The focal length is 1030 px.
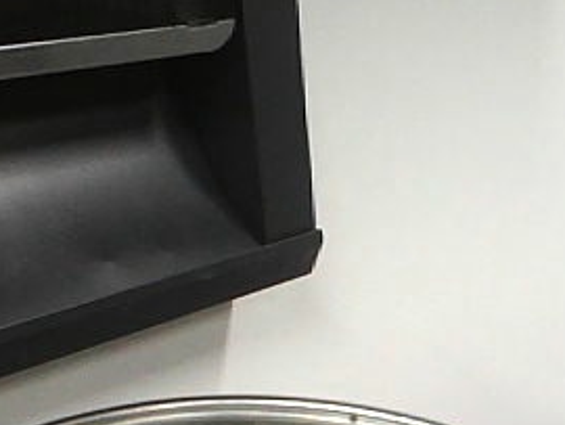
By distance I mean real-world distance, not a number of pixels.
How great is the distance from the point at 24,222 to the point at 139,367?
0.397 ft

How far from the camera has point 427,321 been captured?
2.236ft

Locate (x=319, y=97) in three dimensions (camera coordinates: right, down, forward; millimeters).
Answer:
(21, -67, 604)

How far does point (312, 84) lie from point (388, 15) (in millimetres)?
76

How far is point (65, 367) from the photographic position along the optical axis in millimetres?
508

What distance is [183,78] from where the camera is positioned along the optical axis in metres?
0.498

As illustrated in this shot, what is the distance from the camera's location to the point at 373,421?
0.179m

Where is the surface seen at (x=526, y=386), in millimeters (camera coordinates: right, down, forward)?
(181, 129, 756)

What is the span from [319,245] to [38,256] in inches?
5.74

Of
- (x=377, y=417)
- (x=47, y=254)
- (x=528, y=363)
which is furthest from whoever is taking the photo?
(x=528, y=363)

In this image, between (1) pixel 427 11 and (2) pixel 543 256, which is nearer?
(1) pixel 427 11

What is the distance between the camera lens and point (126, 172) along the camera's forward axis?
48.7 centimetres

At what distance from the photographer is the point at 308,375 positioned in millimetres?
615

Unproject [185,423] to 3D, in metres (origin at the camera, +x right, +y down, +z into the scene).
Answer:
(-0.017, 0.036, 0.174)

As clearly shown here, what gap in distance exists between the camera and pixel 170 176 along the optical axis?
1.641 ft

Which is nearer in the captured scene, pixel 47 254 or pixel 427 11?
pixel 47 254

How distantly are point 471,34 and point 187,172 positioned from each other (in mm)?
271

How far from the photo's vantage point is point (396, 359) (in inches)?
26.15

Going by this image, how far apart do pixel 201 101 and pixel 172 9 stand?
1.77 inches

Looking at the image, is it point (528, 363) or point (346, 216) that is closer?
point (346, 216)

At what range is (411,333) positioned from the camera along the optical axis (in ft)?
2.203

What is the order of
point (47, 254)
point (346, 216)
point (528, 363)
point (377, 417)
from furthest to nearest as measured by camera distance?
point (528, 363) → point (346, 216) → point (47, 254) → point (377, 417)

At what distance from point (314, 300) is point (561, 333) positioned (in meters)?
0.260
